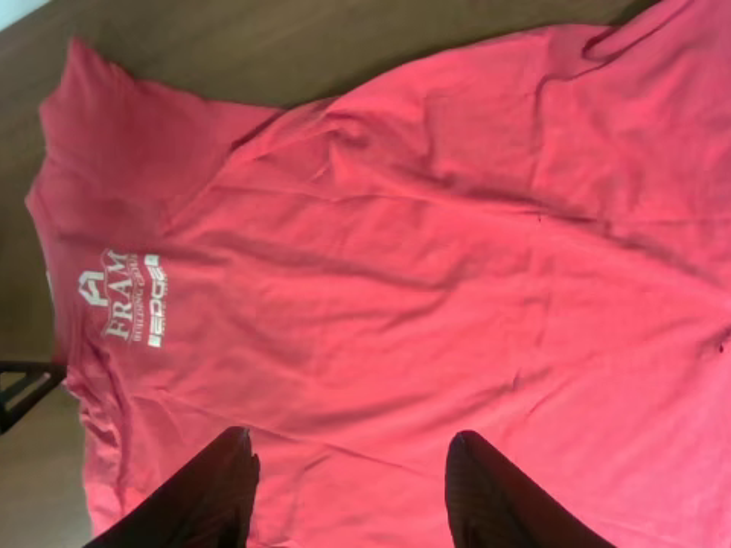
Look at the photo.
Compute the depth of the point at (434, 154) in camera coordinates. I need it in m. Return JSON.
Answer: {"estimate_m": 0.402}
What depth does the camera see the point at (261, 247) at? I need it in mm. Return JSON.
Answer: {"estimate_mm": 450}
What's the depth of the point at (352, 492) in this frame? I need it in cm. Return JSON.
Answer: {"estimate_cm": 43.4}
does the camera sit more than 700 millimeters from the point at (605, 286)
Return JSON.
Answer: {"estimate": false}
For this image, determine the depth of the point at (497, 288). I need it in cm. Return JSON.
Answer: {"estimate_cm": 39.2}
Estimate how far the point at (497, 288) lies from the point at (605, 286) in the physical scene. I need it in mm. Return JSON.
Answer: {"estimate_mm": 77}
